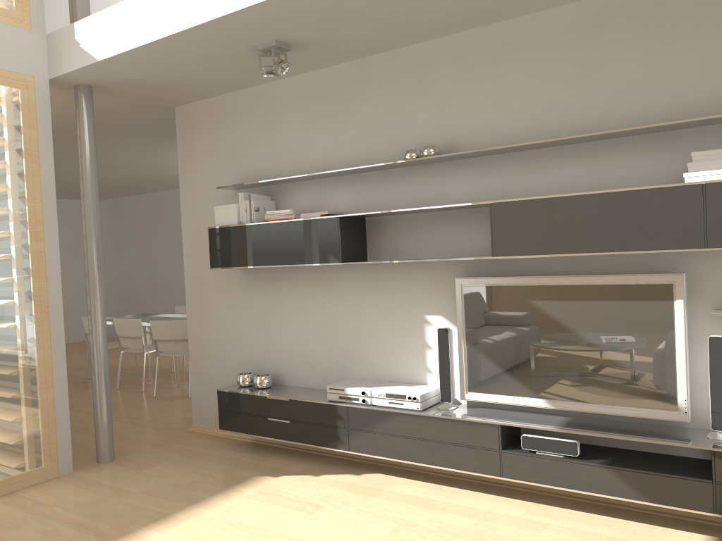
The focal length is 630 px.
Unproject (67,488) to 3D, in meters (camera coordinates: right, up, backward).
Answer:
(-1.88, -1.40, -4.01)

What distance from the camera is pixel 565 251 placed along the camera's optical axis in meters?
3.14

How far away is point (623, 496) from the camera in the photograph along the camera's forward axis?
304 cm

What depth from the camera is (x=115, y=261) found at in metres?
12.1

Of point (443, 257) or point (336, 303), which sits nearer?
point (443, 257)

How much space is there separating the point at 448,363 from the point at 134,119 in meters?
3.65

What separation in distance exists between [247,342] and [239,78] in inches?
77.5

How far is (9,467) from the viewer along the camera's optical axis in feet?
13.0

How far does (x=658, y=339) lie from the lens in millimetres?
3112

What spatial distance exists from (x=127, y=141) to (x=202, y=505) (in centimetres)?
424

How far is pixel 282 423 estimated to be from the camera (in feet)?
14.0

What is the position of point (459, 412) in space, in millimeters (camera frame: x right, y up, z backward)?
(572, -827, -3639)

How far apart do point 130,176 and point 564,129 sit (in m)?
7.28

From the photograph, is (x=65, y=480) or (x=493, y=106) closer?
(x=493, y=106)

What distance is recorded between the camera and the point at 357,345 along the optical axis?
14.0ft

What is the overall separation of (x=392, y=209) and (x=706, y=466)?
224cm

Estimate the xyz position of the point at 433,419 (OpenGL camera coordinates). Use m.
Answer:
(0.42, -0.86, -3.61)

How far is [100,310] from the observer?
176 inches

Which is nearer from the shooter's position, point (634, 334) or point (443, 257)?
point (634, 334)

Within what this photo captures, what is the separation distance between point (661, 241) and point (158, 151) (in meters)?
5.84

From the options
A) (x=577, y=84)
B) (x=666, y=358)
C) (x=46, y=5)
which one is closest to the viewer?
(x=666, y=358)

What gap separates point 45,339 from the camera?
4.19 metres

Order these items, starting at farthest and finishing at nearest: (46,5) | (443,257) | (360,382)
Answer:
(46,5)
(360,382)
(443,257)
